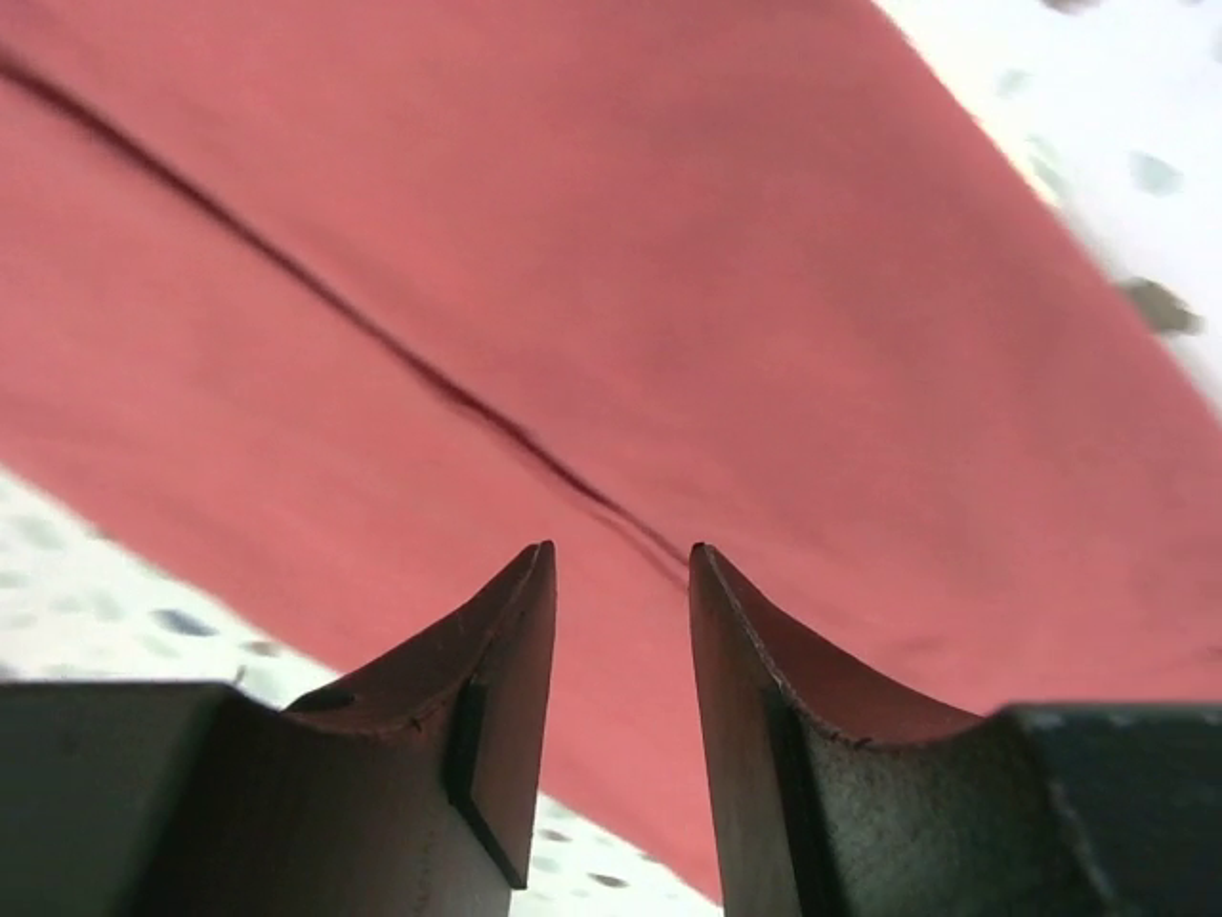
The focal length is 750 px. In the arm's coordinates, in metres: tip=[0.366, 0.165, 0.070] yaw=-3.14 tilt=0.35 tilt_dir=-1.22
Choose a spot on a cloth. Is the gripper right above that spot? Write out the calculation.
Cloth: at (392, 295)
Going straight down, the gripper lands at: (649, 422)
Error right in the image ≈ -0.065 m
Error up in the image ≈ 0.032 m
Image right, in the arm's axes = (cos(yaw), sin(yaw)) = (cos(-3.14), sin(-3.14)) = (-1.000, -0.002)
Image up, in the arm's axes = (-sin(yaw), cos(yaw)) = (0.002, -1.000)
Move = error right × image right + error up × image up = -0.065 × (-1.000, -0.002) + 0.032 × (0.002, -1.000) = (0.065, -0.032) m
New position = tip + move = (0.366, 0.165) + (0.065, -0.032) = (0.431, 0.133) m
Distance to move = √(0.065² + (-0.032)²) = 0.072 m
Lined up (within 0.02 m)? 0.072 ≥ 0.02, so no
